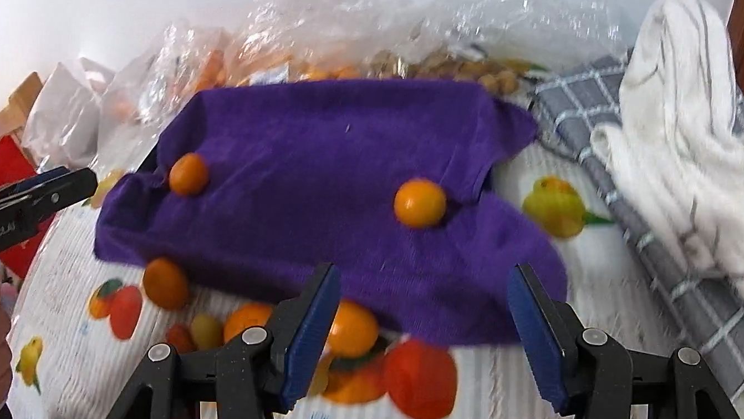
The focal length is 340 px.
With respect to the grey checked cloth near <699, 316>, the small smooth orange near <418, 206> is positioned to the left in the frame.
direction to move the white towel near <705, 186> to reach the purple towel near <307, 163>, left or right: left
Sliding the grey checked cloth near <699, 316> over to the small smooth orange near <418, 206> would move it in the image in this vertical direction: up.
